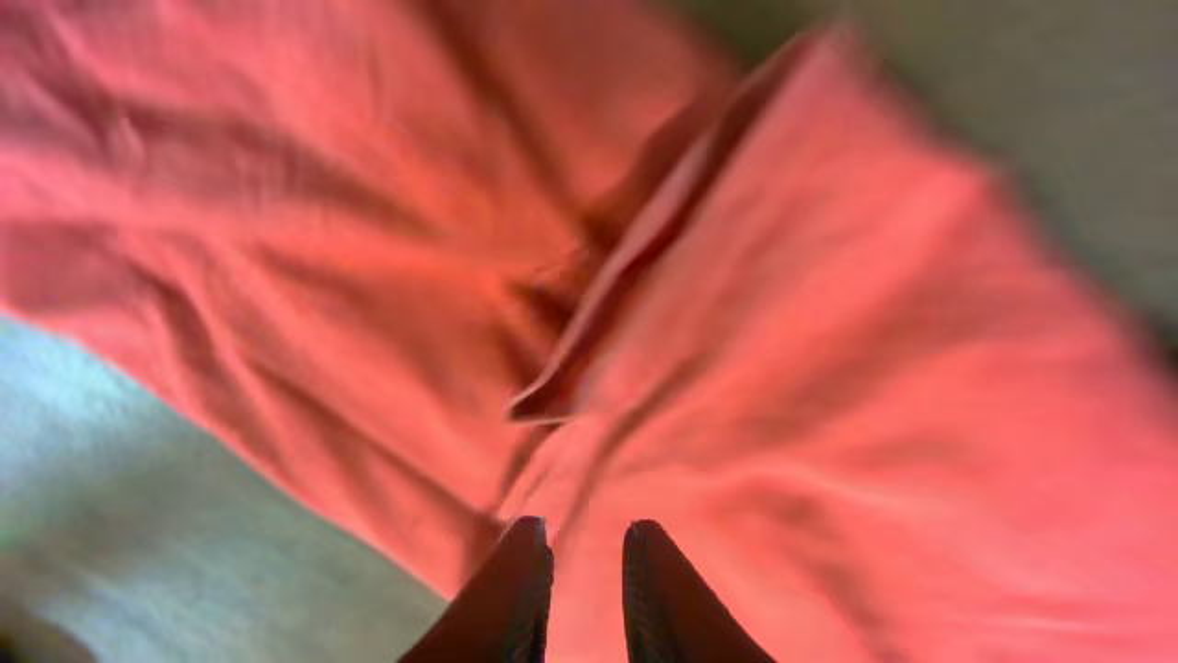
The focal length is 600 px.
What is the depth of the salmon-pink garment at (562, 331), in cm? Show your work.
Physical size ≈ 36.4 cm
Endpoints: (63, 331), (1125, 331)
Size in the image = 1125 − 63 = 1062 px
Distance = focal length × physical size ÷ size in the image = 600 × 36.4 ÷ 1062 = 20.6 cm
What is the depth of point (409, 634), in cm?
23.1
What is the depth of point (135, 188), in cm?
21.6
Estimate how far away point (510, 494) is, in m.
0.205
